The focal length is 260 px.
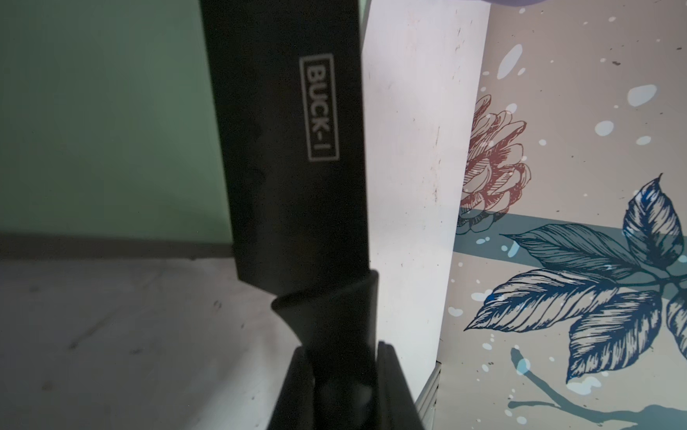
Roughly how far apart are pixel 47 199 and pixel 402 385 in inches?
3.57

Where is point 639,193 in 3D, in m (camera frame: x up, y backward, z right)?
(0.031, -0.406, 0.451)

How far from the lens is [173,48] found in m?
0.061

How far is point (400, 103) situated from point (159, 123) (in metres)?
0.173

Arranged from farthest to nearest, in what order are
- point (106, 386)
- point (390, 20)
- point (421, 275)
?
point (421, 275) → point (390, 20) → point (106, 386)

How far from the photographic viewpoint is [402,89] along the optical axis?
0.197 meters

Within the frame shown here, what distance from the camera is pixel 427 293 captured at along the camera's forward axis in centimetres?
36.1

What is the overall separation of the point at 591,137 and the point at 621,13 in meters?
0.187

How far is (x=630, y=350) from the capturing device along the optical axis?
1.327 feet

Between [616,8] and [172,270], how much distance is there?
0.691m

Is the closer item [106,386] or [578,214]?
[106,386]

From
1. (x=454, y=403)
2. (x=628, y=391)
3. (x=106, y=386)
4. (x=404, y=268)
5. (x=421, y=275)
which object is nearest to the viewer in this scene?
(x=106, y=386)

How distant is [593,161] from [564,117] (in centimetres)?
8.5

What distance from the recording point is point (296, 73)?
0.212 feet

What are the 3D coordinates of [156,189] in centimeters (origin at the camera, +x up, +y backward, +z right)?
(0.6, -6.4, -4.6)

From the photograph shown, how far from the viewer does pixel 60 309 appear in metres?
0.054

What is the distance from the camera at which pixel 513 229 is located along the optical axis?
1.611 feet

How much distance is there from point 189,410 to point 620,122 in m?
0.626

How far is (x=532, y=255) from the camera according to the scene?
0.474 metres

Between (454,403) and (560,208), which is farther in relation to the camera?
(454,403)

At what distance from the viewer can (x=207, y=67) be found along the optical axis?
0.068 m

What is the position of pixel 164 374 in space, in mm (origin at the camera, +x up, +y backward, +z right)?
(-43, -75, -52)
